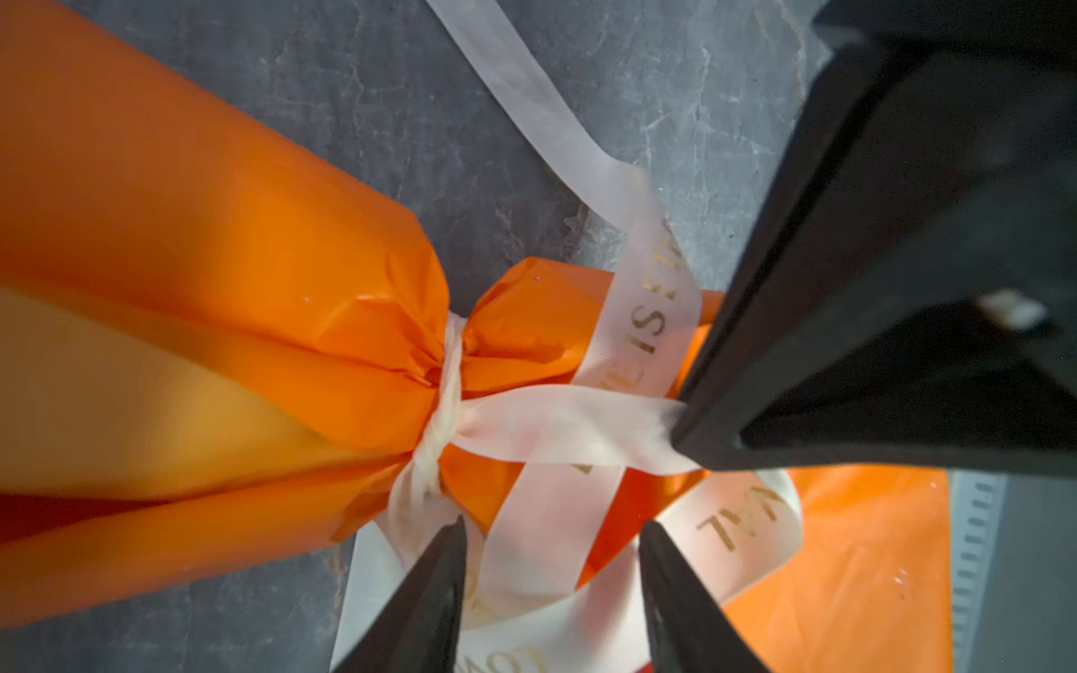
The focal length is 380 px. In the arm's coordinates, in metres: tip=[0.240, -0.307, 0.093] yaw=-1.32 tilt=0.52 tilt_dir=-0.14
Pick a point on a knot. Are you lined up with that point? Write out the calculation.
Knot: at (417, 482)
Going straight down, the gripper lands at: (536, 537)
Offset right in the image ≈ -0.032 m
Offset up in the image ≈ 0.011 m
Image right, in the arm's axes = (cos(yaw), sin(yaw)) = (cos(-1.32), sin(-1.32)) = (0.248, -0.969)
Image up, in the arm's axes = (-sin(yaw), cos(yaw)) = (0.969, 0.248)
Move = offset right · image right + offset up · image up = -0.032 · (0.248, -0.969) + 0.011 · (0.969, 0.248) = (0.003, 0.034) m
Target = tip + move = (0.240, -0.307) + (0.003, 0.034) = (0.243, -0.273) m
Length of the move = √(0.003² + 0.034²) = 0.034 m
Lined up (within 0.02 m)? 0.034 ≥ 0.02, so no
